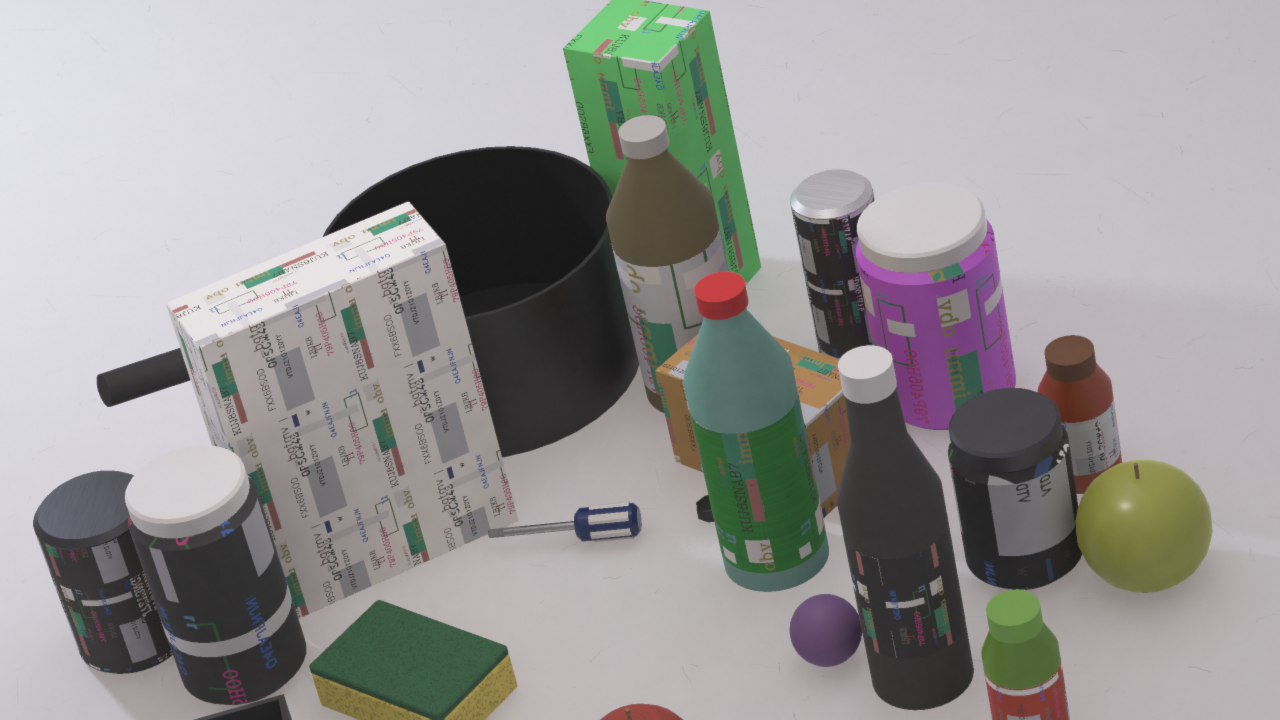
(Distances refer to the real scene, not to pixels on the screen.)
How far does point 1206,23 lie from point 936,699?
0.733 m

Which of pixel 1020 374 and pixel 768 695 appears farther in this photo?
pixel 1020 374

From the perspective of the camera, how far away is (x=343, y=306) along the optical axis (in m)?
2.123

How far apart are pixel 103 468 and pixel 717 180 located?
45.7cm

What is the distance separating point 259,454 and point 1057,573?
0.485 meters

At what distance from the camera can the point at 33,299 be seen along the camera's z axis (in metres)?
2.574

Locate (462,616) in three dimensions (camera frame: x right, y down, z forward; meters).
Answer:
(-0.110, 0.159, 2.194)

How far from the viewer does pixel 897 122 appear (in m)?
2.550

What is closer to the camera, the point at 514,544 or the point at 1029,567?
the point at 1029,567

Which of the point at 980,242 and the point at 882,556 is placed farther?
the point at 980,242

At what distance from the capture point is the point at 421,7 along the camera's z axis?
2.810 m

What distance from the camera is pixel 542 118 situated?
104.07 inches

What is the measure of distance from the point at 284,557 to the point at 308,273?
0.185m

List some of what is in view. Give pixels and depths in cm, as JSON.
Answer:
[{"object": "ball", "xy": [825, 630], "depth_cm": 206.6}]

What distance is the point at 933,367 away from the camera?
7.274 ft

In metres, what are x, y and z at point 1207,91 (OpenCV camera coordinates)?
(0.401, -0.190, 2.508)

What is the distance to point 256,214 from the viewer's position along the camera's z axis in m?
2.610

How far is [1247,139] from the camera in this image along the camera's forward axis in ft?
8.040
